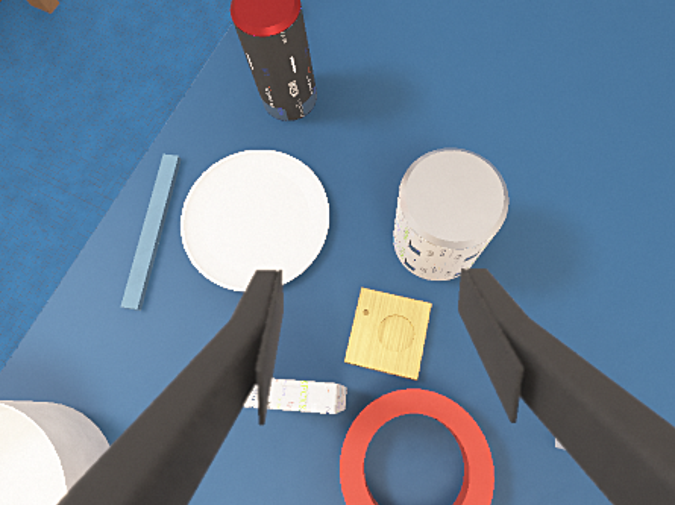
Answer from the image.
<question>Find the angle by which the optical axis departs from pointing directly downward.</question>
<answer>15°</answer>
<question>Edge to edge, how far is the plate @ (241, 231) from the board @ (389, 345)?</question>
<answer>5 cm</answer>
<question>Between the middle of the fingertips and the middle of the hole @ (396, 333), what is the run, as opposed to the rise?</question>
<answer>3 cm</answer>
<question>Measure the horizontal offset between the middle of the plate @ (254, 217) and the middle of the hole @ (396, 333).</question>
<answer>16 cm</answer>
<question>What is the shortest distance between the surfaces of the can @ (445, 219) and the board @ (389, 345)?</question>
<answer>2 cm</answer>
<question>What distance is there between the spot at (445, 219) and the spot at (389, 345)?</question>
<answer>13 cm</answer>
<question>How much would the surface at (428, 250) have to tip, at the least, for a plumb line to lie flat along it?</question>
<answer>0°</answer>
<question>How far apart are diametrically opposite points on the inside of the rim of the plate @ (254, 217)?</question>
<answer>13 cm</answer>
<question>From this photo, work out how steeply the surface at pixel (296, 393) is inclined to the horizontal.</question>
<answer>0°</answer>
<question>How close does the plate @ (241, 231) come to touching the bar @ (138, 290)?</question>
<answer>2 cm</answer>
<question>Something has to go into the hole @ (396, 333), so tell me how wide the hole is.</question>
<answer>3 cm</answer>
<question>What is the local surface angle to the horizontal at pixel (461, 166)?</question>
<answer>0°</answer>
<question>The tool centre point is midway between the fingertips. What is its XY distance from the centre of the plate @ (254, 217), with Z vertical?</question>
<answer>16 cm</answer>
